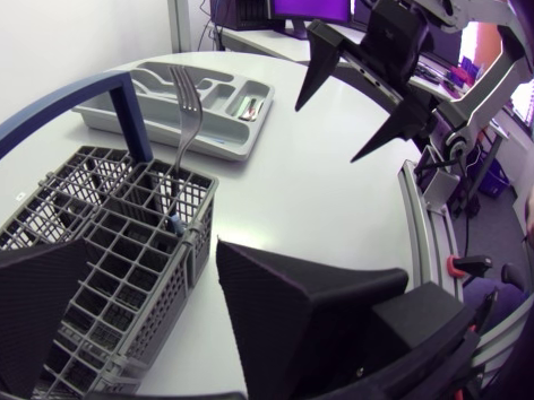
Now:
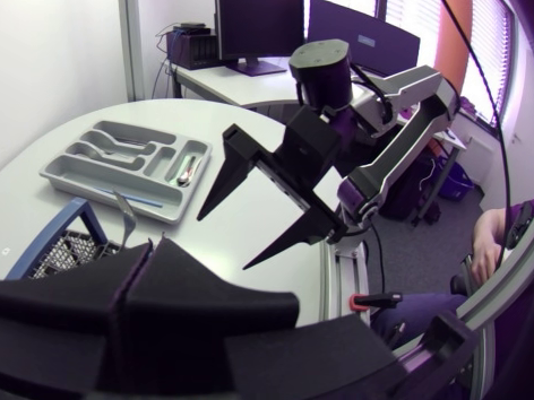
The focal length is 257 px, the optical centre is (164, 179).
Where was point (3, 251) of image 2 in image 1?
[18, 196]
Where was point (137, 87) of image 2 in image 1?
[183, 39]
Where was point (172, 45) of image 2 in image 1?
[217, 5]
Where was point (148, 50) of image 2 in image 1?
[192, 10]
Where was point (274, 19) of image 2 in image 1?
out of view
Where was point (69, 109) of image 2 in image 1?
[108, 59]
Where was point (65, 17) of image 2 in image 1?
out of view
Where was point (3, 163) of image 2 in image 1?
hidden
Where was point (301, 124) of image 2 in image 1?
moved
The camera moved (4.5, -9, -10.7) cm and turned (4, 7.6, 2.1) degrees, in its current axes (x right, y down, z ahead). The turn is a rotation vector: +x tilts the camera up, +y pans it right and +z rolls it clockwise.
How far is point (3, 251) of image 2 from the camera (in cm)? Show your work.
Same point in image 1: (18, 196)
Lens distortion: too large to triangulate
Depth by eye ≈ 46.1 cm
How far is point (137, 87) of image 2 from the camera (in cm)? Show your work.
Same point in image 1: (183, 39)
Lens distortion: too large to triangulate
Depth by eye ≈ 99.2 cm
